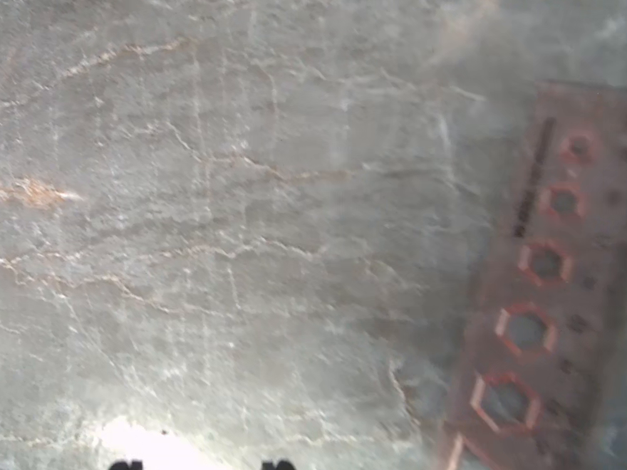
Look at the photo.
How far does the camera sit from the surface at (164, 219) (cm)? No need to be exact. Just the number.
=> 17
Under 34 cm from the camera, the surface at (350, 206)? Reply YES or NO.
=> YES.
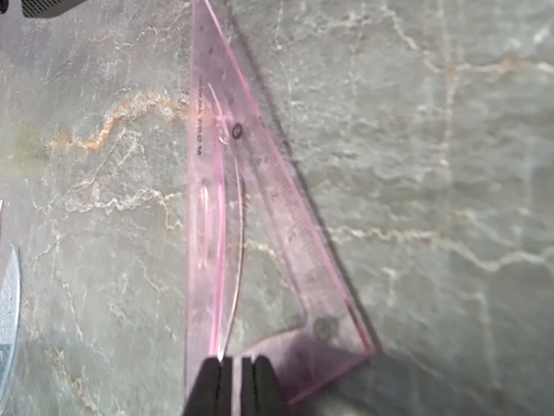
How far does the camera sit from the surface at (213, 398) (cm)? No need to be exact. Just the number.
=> 9
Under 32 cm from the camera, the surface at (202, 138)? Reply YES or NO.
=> YES.
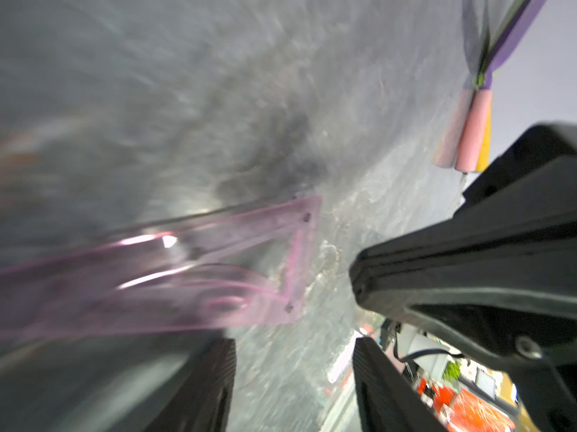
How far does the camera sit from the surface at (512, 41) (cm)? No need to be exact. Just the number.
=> 28
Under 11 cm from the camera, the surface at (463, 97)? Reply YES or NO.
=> NO.
